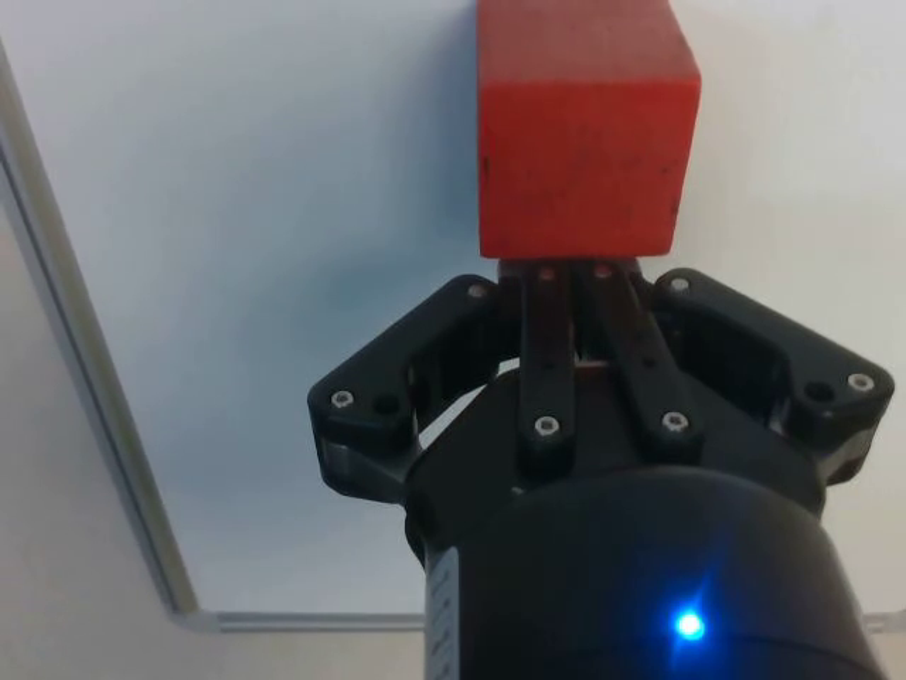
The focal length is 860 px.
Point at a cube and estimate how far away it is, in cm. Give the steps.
Pixel: (583, 125)
Opposite edges: (477, 130), (692, 130)
Apparent size = 692 - 477 = 215 px
Real size: about 4.4 cm
Distance from the camera = focal length * real size / apparent size = 860 * 4.4 / 215 = 17.6 cm
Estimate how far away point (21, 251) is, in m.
0.297
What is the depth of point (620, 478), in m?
0.122
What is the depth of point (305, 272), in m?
0.294
